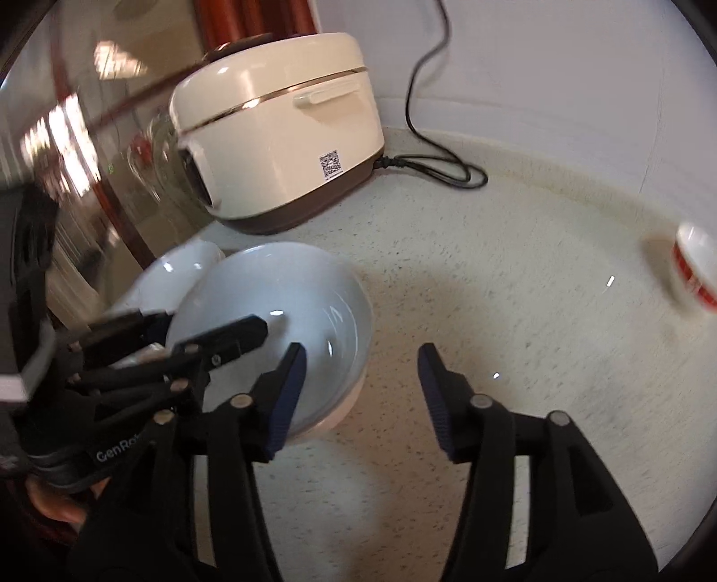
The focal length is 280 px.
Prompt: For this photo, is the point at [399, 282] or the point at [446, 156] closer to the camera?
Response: the point at [399, 282]

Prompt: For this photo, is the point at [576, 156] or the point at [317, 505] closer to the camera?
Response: the point at [317, 505]

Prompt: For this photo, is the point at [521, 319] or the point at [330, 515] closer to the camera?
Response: the point at [330, 515]

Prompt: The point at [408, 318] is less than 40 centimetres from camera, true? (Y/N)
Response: Y

